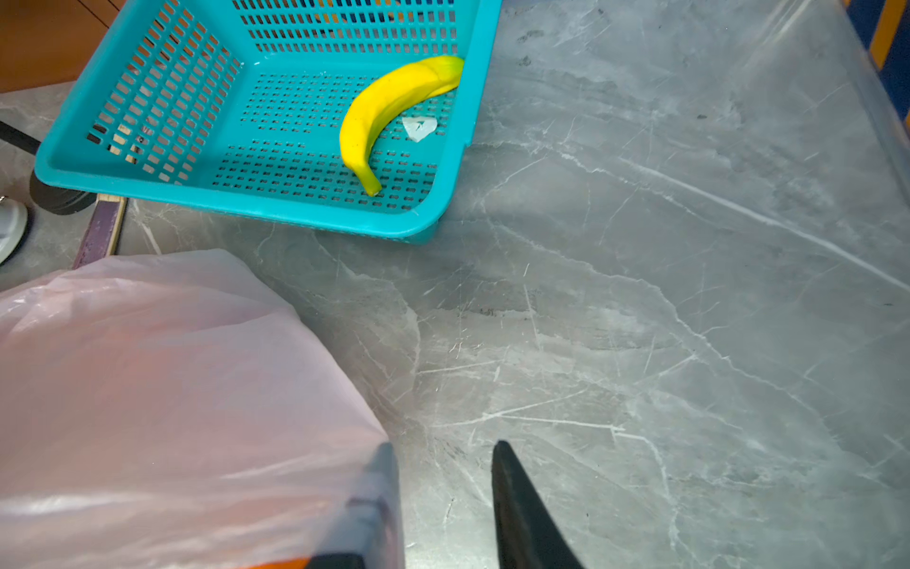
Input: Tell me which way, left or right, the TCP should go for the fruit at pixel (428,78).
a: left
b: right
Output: a
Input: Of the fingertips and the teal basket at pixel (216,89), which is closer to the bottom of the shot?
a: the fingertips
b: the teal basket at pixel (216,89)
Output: a
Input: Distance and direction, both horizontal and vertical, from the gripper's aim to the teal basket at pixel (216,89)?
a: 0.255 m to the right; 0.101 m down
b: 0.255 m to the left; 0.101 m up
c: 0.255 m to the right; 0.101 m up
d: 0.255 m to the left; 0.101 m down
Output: b
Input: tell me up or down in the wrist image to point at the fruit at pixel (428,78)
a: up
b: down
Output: a
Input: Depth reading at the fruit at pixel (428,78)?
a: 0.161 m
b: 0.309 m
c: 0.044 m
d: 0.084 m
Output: b
